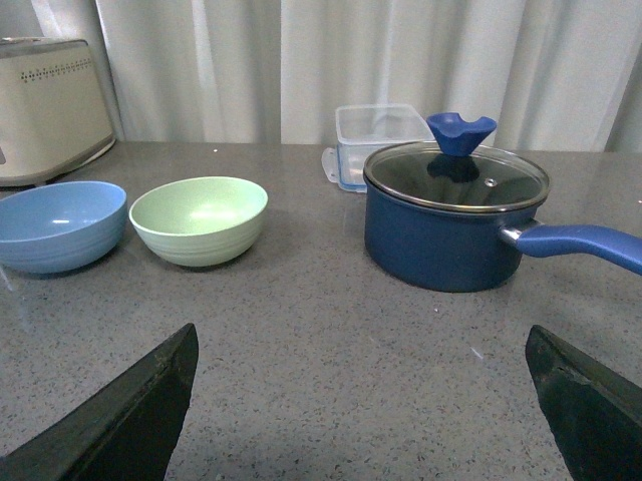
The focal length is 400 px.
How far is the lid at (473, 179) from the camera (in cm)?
35.5
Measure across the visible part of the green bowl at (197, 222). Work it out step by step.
True size ≈ 12.3 cm
Edges: (130, 221), (263, 221)
Apparent size = 263 − 130 = 133 px
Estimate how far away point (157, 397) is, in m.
0.079
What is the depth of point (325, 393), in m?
0.270
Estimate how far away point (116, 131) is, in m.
0.756
